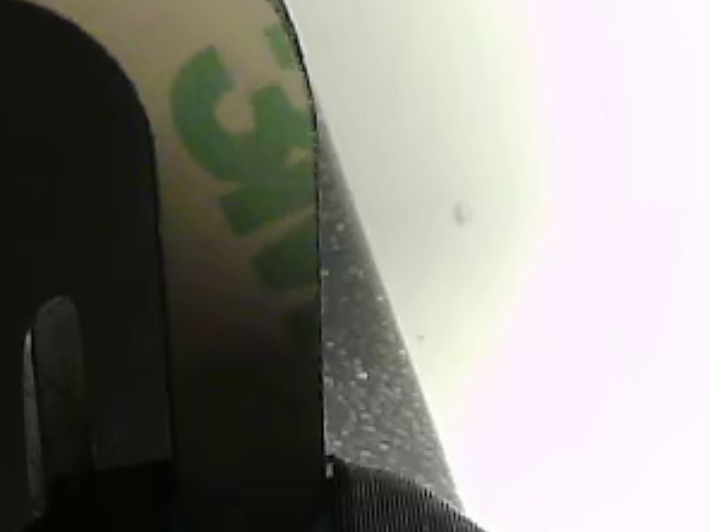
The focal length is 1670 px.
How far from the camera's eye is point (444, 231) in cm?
13.9

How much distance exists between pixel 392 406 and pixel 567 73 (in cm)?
3.4

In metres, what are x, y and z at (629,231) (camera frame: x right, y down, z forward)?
(0.023, -0.003, 0.141)

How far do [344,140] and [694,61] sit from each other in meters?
0.03

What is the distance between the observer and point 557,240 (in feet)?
0.46

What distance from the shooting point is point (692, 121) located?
136 mm

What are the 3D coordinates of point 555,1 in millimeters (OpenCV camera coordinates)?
(16, -21, 130)

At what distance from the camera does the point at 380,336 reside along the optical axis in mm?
142

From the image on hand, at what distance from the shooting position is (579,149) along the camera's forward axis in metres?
0.14

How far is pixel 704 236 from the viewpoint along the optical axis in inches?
5.58

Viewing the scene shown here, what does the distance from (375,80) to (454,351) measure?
0.087 feet

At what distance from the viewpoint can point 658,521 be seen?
0.512 feet

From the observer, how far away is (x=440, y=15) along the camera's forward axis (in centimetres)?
12.9

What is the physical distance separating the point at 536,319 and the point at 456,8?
0.098 feet

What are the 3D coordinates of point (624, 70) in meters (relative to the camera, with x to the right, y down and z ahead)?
(0.022, -0.016, 0.133)

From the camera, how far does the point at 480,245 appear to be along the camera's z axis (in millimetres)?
140

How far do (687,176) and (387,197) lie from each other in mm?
26
